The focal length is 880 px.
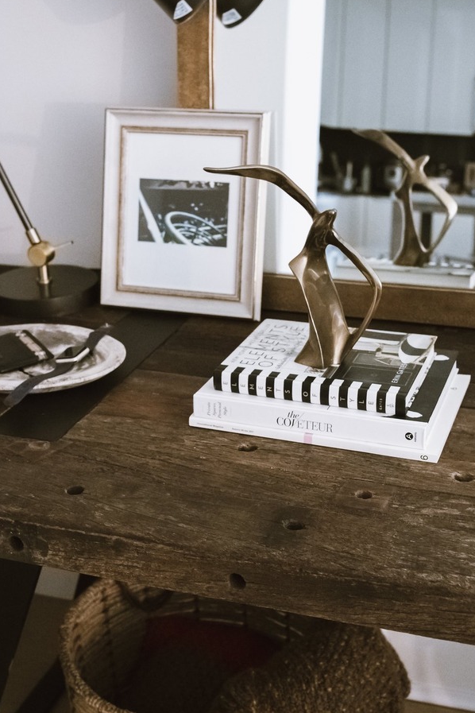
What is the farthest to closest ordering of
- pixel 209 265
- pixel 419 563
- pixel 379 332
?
pixel 209 265 → pixel 379 332 → pixel 419 563

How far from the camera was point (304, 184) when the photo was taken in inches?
53.0

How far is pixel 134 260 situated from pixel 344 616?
0.79m

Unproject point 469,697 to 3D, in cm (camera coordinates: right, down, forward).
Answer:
(43, 63, 164)

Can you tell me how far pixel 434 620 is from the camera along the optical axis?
2.41 ft

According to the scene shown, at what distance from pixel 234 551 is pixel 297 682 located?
1.55 feet

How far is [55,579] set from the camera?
74.5 inches

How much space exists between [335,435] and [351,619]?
246mm

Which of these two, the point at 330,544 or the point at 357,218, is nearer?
the point at 330,544

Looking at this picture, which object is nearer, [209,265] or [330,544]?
[330,544]

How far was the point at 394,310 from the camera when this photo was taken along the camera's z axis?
4.43 ft

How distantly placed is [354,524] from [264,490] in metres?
0.10

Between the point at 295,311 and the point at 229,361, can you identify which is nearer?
the point at 229,361

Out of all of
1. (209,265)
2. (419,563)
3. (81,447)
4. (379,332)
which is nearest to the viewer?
(419,563)

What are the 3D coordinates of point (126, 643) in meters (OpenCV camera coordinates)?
(-0.18, 0.47, 1.44)

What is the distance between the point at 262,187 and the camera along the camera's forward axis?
4.33ft

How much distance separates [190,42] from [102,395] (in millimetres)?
598

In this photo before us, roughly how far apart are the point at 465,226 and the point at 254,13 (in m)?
0.45

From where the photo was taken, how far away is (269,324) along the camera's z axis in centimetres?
122

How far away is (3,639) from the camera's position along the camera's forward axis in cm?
102

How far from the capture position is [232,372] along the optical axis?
3.29 feet

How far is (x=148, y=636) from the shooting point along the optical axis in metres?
1.48

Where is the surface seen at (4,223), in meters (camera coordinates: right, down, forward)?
(-0.43, -0.25, 1.61)
